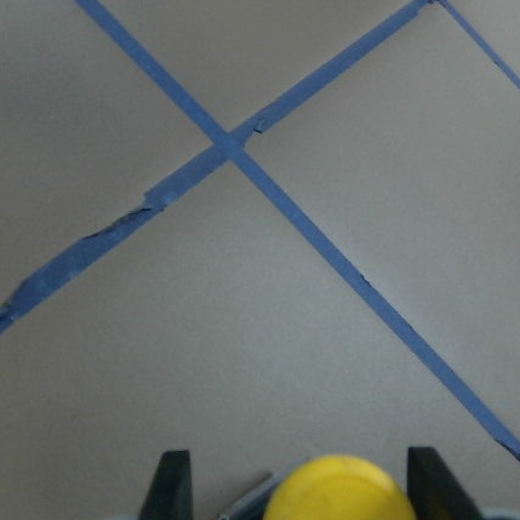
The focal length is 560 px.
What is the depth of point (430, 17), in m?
0.377
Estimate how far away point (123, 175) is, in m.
0.229
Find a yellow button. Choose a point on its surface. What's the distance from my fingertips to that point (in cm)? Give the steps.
Where the fingertips would meet: pixel (297, 477), depth ≈ 16.0 cm
Yellow button: pixel (338, 513), depth ≈ 13.1 cm
Forward = object depth - fingertip depth = 13.1 - 16.0 = -2.9 cm
Right of the fingertips ≈ 0.8 cm
Down from the fingertips ≈ -0.2 cm
Straight-line distance = sqrt(forward^2 + right^2 + down^2) = sqrt((-2.9)^2 + 0.8^2 + (-0.2)^2) = 3.0 cm
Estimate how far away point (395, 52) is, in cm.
34.4
